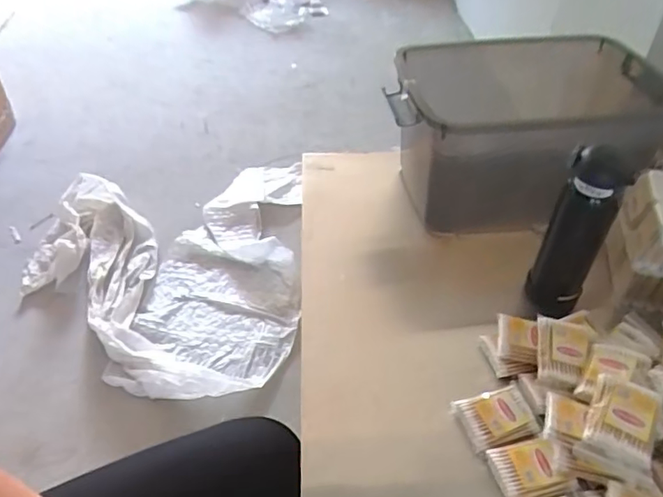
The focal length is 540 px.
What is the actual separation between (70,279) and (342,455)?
960mm

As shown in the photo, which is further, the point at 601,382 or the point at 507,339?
the point at 507,339

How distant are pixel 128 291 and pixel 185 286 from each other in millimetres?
129

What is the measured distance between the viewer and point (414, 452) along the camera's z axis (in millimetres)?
554

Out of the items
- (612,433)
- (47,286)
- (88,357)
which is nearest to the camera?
(612,433)

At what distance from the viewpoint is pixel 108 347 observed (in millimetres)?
1137

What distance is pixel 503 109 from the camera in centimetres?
99.0

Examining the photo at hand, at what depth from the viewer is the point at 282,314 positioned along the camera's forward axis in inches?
50.16

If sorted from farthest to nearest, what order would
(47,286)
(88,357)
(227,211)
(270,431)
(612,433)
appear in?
(227,211), (47,286), (88,357), (270,431), (612,433)

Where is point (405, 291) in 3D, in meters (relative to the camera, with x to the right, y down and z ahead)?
(0.126, 0.074, 0.932)

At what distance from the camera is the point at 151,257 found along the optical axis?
1359 millimetres

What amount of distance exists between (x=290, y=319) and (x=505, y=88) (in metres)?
0.670

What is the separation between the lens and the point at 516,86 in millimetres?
951

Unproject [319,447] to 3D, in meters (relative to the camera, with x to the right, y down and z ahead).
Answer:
(-0.012, 0.202, 0.552)

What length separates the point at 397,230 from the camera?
1.038m

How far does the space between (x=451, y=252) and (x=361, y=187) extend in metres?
0.197

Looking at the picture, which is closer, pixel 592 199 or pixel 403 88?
pixel 592 199

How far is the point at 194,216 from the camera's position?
5.256 ft

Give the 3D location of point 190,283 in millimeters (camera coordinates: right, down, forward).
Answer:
(-345, 86, 1325)

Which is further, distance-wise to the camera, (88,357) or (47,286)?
(47,286)

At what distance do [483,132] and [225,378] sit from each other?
67.1 cm

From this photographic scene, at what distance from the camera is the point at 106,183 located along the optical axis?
4.843ft

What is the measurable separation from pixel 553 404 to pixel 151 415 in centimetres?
81.3
